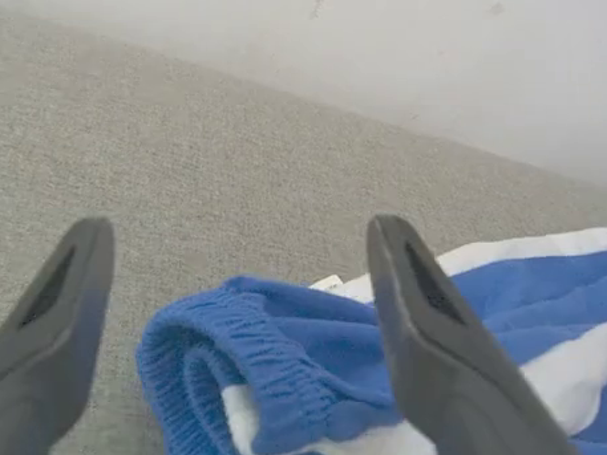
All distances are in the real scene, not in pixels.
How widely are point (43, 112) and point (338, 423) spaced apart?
0.201m

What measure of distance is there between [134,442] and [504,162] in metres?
0.301

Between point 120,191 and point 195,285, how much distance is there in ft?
0.176

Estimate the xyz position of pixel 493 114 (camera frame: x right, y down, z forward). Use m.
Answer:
(0.159, -0.096, 0.550)

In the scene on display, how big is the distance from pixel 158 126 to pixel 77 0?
0.727ft

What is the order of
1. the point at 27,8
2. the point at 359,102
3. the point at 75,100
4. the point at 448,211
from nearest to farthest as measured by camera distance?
the point at 75,100 → the point at 448,211 → the point at 27,8 → the point at 359,102

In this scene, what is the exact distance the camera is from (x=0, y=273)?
0.215 m

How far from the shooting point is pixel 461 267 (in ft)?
0.997

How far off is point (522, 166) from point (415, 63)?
0.135 meters

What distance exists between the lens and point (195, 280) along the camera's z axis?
0.800ft

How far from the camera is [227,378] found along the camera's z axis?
15.5 cm

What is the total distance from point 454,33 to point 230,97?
0.740 feet

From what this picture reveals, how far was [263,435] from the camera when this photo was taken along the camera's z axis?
142 millimetres

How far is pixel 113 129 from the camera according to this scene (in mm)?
287

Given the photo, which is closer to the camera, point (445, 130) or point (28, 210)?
point (28, 210)

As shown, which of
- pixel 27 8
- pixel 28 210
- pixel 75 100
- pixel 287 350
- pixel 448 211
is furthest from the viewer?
pixel 27 8

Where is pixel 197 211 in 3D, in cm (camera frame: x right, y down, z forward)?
(-4.5, -0.7, 27.1)

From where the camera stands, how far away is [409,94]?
1.745 feet

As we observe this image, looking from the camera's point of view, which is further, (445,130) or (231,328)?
(445,130)

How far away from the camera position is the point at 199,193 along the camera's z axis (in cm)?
27.9

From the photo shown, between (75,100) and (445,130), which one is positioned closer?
(75,100)

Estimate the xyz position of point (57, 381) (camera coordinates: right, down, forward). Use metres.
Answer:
(-0.031, 0.019, 0.080)

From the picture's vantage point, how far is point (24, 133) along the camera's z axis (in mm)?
264
